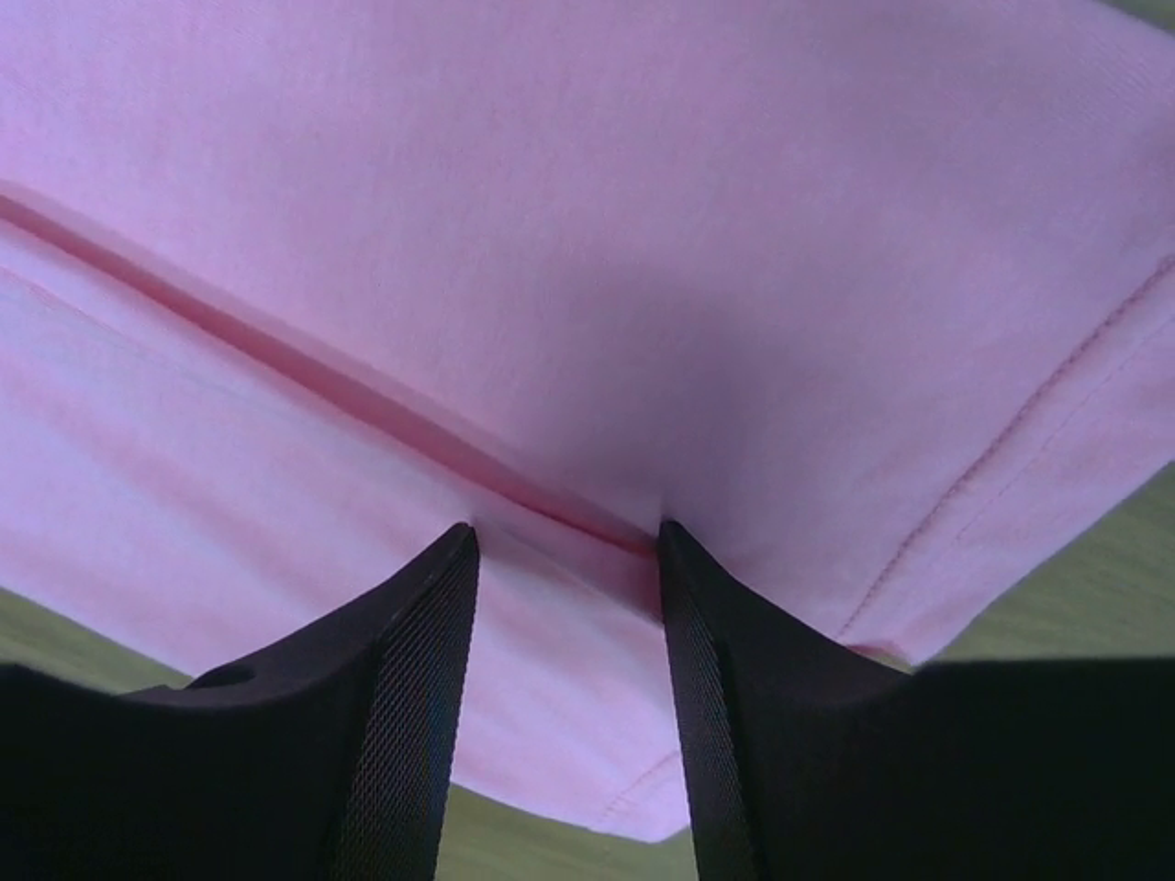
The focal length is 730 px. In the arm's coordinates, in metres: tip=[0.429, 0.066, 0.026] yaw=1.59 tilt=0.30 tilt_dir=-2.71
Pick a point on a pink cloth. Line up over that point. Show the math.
Pink cloth: pixel (794, 276)
Going straight down, the gripper lands at: (565, 539)
Offset right in the picture ≈ 0.037 m
Offset up in the picture ≈ 0.058 m
Picture right, in the arm's axes = (cos(yaw), sin(yaw)) = (cos(1.59), sin(1.59)) = (-0.019, 1.000)
Picture up, in the arm's axes = (-sin(yaw), cos(yaw)) = (-1.000, -0.019)
Move = offset right × picture right + offset up × picture up = 0.037 × (-0.019, 1.000) + 0.058 × (-1.000, -0.019) = (-0.059, 0.036) m
Target = tip + move = (0.429, 0.066) + (-0.059, 0.036) = (0.370, 0.102) m
Distance to move = √((-0.059)² + 0.036²) = 0.069 m
Lined up before the move (within 0.02 m)? 0.069 ≥ 0.02, so no
